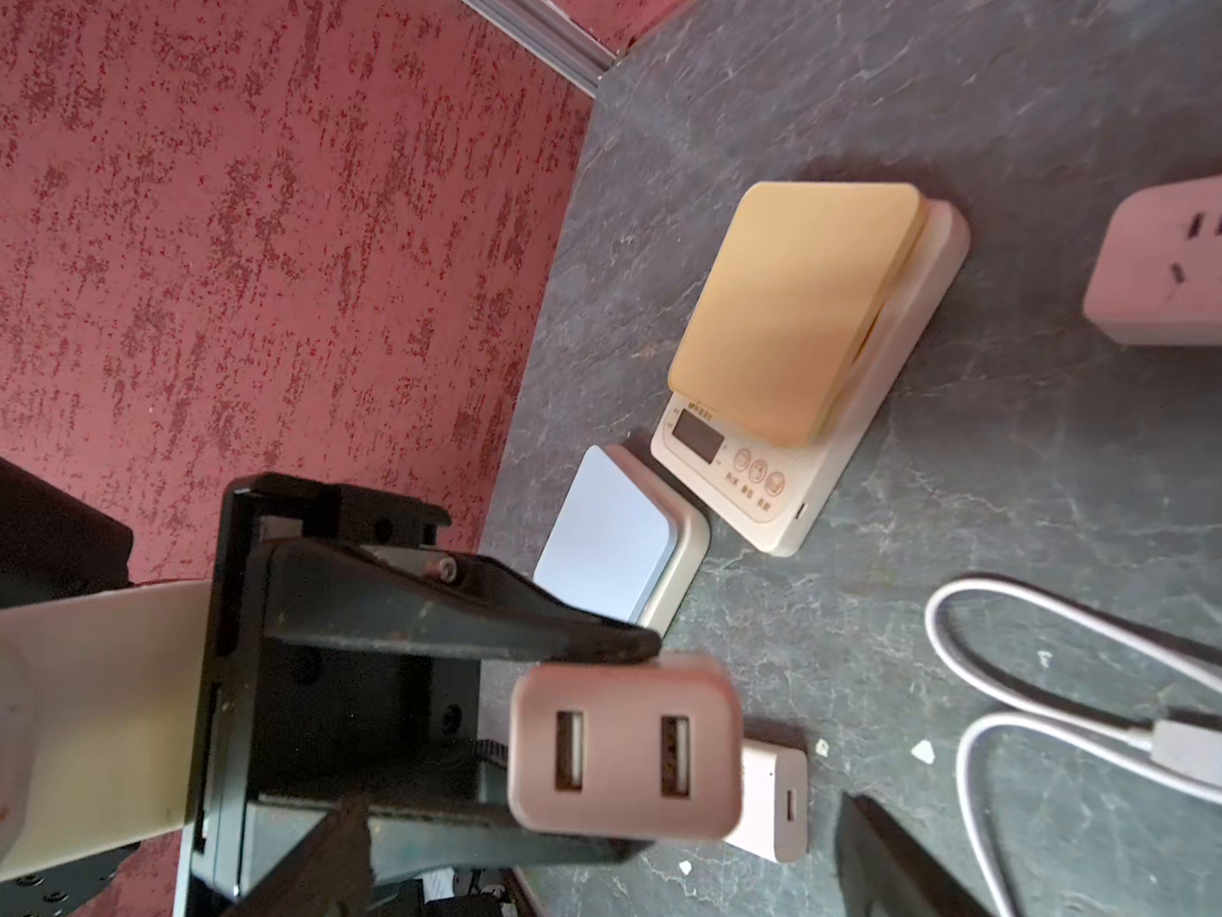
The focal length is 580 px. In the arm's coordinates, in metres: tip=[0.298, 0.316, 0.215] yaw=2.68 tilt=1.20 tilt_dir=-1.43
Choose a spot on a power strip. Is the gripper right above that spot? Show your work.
Power strip: pixel (1200, 274)
Spot straight below the gripper: (599, 836)
Error right in the image ≈ 0.079 m
Error up in the image ≈ 0.143 m
Image right, in the arm's axes = (cos(yaw), sin(yaw)) = (cos(2.68), sin(2.68)) = (-0.895, 0.445)
Image up, in the arm's axes = (-sin(yaw), cos(yaw)) = (-0.445, -0.895)
Move = error right × image right + error up × image up = 0.079 × (-0.895, 0.445) + 0.143 × (-0.445, -0.895) = (-0.134, -0.093) m
Target = tip + move = (0.298, 0.316) + (-0.134, -0.093) = (0.164, 0.223) m
Distance to move = √((-0.134)² + (-0.093)²) = 0.163 m
Lined up (within 0.02 m)? 0.163 ≥ 0.02, so no
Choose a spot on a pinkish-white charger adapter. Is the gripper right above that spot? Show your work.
Pinkish-white charger adapter: pixel (626, 737)
Spot straight below the gripper: (599, 836)
Error right in the image ≈ 0.008 m
Error up in the image ≈ 0.014 m
Image right, in the arm's axes = (cos(yaw), sin(yaw)) = (cos(2.68), sin(2.68)) = (-0.895, 0.445)
Image up, in the arm's axes = (-sin(yaw), cos(yaw)) = (-0.445, -0.895)
Move = error right × image right + error up × image up = 0.008 × (-0.895, 0.445) + 0.014 × (-0.445, -0.895) = (-0.013, -0.009) m
Target = tip + move = (0.298, 0.316) + (-0.013, -0.009) = (0.285, 0.307) m
Distance to move = √((-0.013)² + (-0.009)²) = 0.016 m
Lined up (within 0.02 m)? 0.016 < 0.02, so yes
